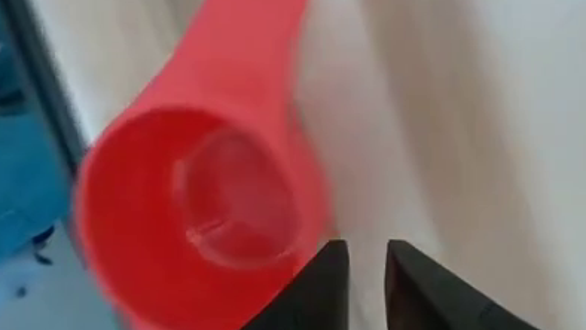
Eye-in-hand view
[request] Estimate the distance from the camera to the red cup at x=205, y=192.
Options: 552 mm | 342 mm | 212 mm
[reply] 212 mm
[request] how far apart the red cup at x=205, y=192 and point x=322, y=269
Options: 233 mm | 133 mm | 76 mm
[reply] 133 mm
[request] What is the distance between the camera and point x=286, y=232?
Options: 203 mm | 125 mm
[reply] 203 mm
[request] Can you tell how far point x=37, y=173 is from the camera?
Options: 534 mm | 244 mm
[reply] 534 mm
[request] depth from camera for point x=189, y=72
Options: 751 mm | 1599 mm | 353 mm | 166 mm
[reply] 166 mm
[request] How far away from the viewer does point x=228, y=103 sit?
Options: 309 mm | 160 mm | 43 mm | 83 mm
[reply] 160 mm
